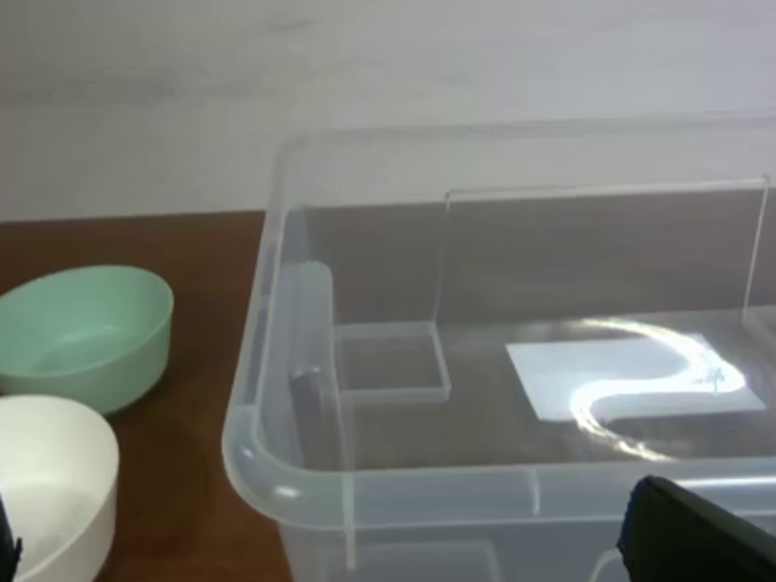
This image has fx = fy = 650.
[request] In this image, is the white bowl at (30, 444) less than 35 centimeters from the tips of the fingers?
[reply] yes
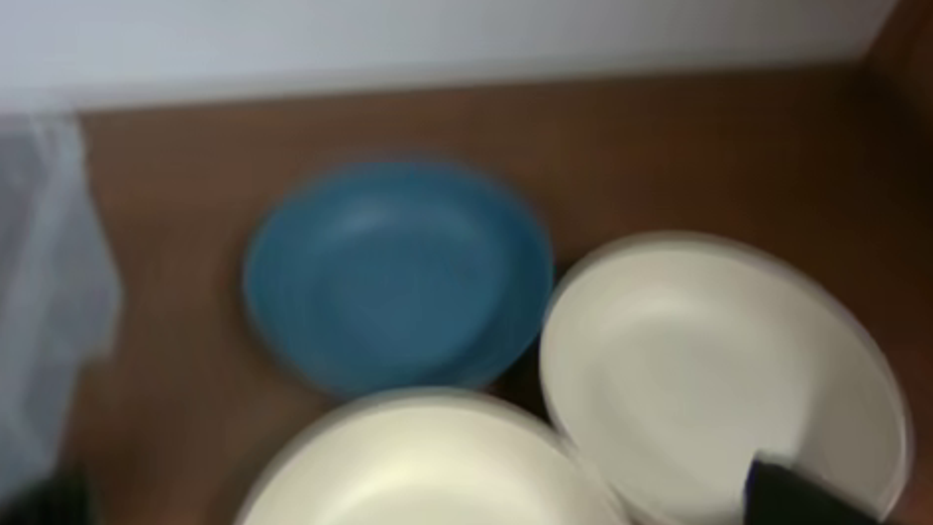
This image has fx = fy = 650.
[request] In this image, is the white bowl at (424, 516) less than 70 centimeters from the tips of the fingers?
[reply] yes
